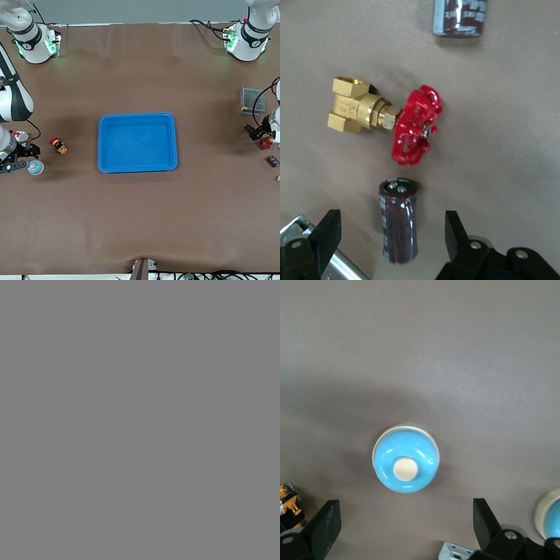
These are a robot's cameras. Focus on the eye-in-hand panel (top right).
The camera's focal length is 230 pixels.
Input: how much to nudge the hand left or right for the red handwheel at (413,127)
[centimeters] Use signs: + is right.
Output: 1.4
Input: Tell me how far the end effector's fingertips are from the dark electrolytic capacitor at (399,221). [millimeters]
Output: 7
